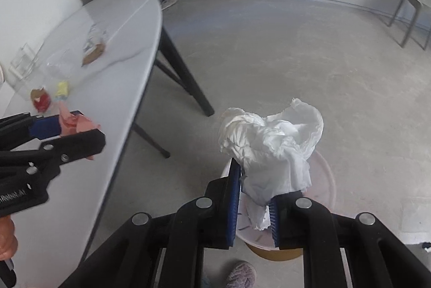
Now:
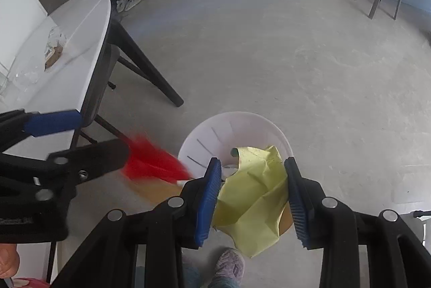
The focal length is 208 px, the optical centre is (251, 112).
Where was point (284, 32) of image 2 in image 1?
[319, 53]
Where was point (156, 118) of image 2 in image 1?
[184, 124]
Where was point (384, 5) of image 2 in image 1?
[416, 34]
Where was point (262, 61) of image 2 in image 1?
[295, 80]
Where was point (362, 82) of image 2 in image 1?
[389, 111]
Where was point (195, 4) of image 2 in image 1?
[231, 13]
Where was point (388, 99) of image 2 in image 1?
[412, 130]
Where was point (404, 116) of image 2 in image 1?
[425, 148]
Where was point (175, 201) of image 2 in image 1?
on the gripper
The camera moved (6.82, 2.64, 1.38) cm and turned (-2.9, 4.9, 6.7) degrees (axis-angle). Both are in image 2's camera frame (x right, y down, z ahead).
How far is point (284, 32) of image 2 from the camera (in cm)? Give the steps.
Match in image 1: (319, 53)
Lens distortion: too large to triangulate
Depth by eye ≈ 133.0 cm
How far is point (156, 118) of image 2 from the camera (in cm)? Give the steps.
Match in image 1: (184, 124)
Lens distortion: too large to triangulate
Depth by eye ≈ 110.5 cm
